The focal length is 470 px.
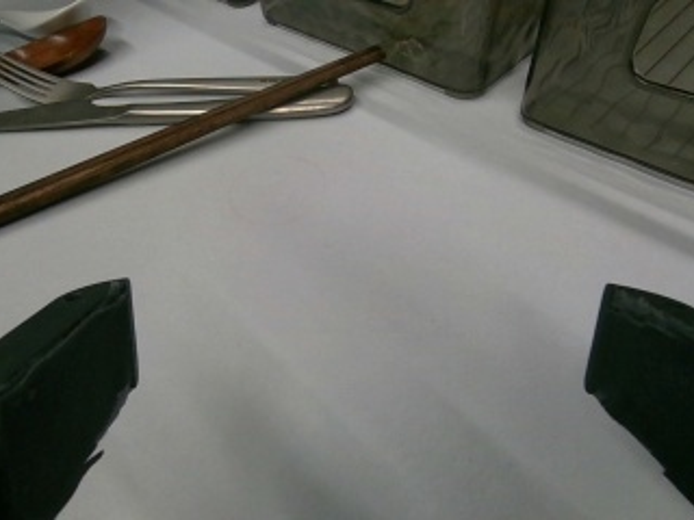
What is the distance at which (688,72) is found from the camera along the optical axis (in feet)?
0.674

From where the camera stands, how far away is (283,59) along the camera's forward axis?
0.248 metres

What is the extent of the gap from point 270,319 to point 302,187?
0.198 feet

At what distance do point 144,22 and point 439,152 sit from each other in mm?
224

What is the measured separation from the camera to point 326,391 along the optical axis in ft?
0.441

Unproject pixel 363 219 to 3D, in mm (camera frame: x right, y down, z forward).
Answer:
(6, -15, 173)

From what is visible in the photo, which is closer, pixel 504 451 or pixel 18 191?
pixel 504 451

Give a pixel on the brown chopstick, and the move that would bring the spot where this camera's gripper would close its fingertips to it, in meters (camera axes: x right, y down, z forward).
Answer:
(122, 159), offset (-0.095, -0.049, 0.079)

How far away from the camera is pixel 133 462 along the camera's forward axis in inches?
4.91

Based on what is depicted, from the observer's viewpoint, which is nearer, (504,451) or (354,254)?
(504,451)

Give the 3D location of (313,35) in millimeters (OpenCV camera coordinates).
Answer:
(-19, -122, 256)

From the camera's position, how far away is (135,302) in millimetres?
157

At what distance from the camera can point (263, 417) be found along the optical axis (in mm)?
131

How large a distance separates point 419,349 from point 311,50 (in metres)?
0.181

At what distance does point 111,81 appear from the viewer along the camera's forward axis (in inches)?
9.91

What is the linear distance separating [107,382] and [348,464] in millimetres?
71

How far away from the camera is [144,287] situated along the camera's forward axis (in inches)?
6.37

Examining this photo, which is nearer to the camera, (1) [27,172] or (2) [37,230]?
(2) [37,230]
